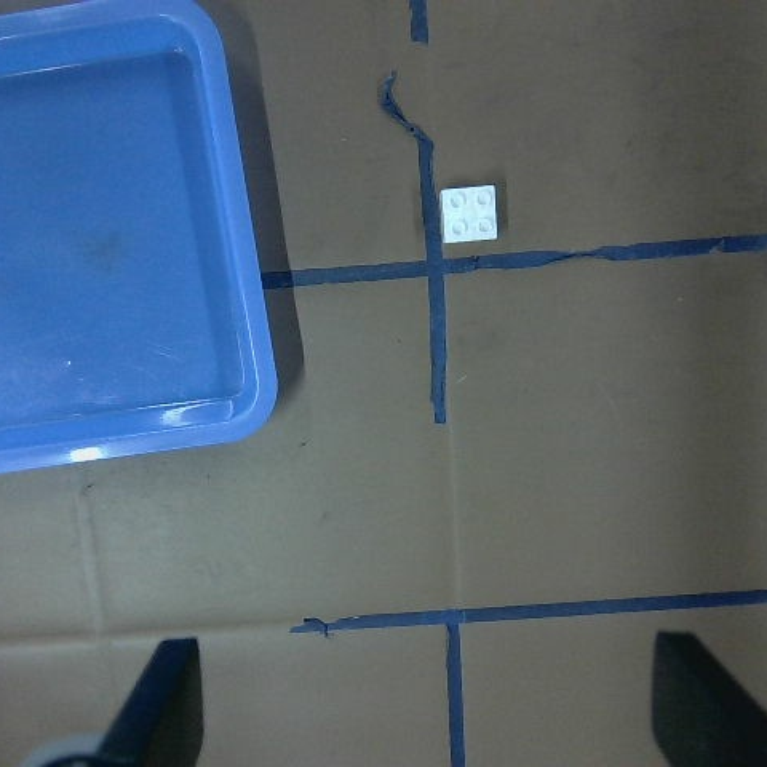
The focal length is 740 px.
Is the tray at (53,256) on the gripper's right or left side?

Left.

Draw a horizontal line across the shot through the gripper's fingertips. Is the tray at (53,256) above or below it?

Above.

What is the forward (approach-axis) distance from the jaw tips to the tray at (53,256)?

About 32.4 cm.

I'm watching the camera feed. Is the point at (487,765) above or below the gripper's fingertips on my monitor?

Below.

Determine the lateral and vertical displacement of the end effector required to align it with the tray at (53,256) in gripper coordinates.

Left by 21.4 cm; up by 11.0 cm.

